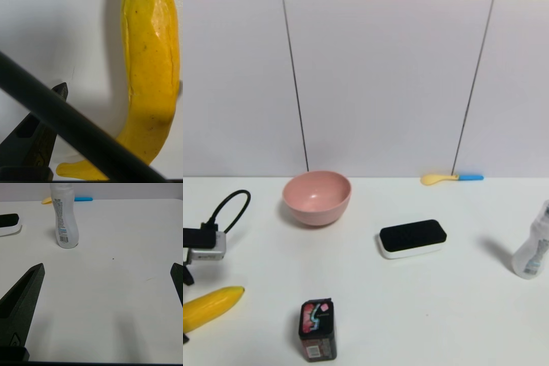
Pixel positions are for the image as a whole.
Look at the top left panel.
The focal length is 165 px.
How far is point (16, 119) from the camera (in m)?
0.166
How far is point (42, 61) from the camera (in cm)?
13.3
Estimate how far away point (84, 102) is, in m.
0.151
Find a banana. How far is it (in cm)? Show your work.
Position in the image: (152, 76)
Edge pixels: (127, 80), (178, 83)
Size in pixels = sqrt((178 - 127)**2 + (83 - 80)**2) = 51 px
Real size ~ 3.2 cm
Distance from the camera = focal length * real size / size in pixels = 165 * 3.2 / 51 = 10.4 cm
